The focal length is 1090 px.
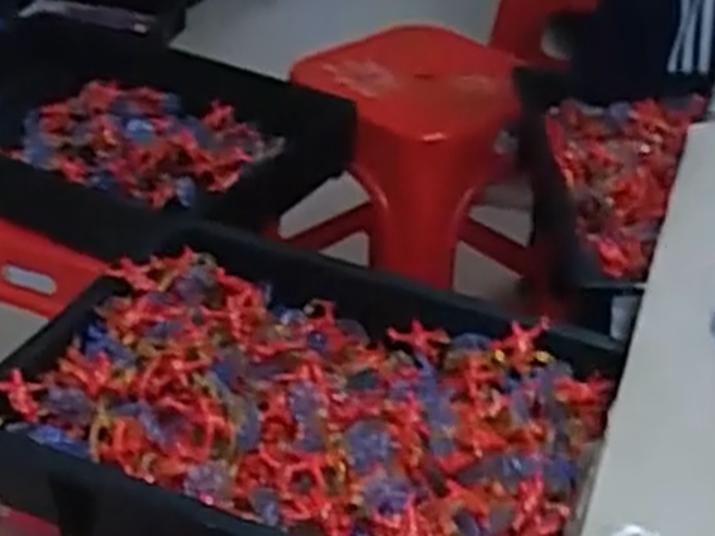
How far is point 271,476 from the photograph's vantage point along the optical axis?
30.54 inches

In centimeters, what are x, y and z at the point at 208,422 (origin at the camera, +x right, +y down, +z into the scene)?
(-10.7, 11.1, 77.8)

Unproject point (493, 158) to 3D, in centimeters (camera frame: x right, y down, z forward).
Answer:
(16.7, -13.4, 134.2)

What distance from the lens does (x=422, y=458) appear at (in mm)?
751

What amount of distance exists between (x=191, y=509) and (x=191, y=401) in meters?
0.148

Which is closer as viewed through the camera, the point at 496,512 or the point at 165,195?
the point at 496,512

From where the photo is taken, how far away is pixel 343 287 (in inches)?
35.67

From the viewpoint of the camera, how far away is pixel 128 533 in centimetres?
73.0

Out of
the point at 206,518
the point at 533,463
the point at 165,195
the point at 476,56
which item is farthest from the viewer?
the point at 476,56

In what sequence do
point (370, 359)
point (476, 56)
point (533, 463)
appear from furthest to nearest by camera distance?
point (476, 56) → point (370, 359) → point (533, 463)

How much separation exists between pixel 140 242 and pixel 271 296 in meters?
0.161

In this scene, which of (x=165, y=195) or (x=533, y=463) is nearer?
(x=533, y=463)

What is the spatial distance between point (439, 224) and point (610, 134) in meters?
0.377

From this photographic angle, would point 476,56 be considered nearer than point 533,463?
No

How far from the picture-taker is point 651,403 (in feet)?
1.764

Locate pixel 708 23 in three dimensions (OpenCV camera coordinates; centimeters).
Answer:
(42.9, -29.9, 134.2)

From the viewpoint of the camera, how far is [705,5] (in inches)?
51.90

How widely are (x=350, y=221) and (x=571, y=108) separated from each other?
608 millimetres

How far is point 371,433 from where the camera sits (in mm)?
794

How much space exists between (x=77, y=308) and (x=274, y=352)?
0.161 meters

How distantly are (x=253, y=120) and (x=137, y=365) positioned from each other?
17.53 inches

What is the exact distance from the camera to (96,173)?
45.04 inches

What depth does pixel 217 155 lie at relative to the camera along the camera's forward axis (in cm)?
116.9
